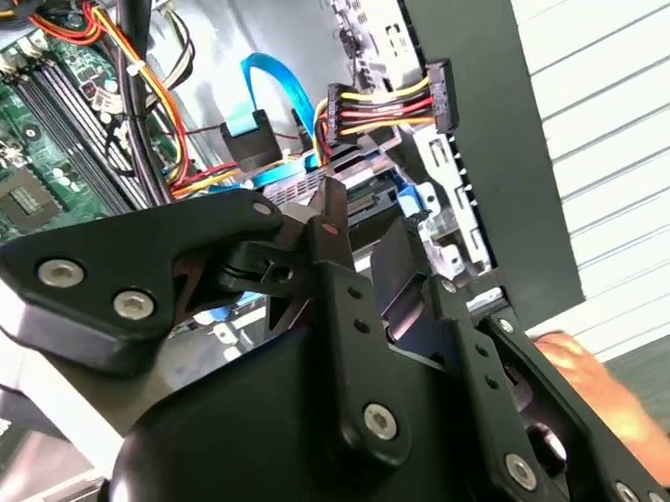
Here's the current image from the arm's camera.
Operator: How far away does the surface at (x=482, y=284) sit from the point where this was shot?
Robot: 20 centimetres.
Operator: How far away does the surface at (x=233, y=71) sit from the point where this was shot?
Robot: 30 centimetres.
Operator: How far away does the surface at (x=603, y=252) sit from the point where this was shot?
Robot: 40 centimetres.
